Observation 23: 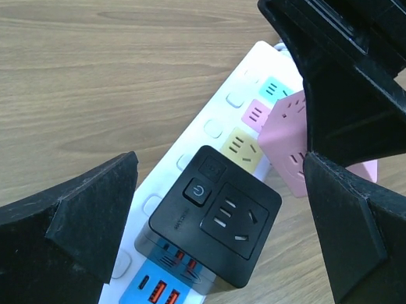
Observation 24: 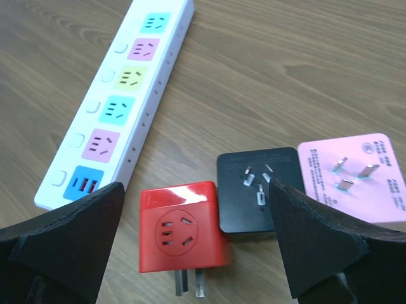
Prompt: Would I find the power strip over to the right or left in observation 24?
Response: left

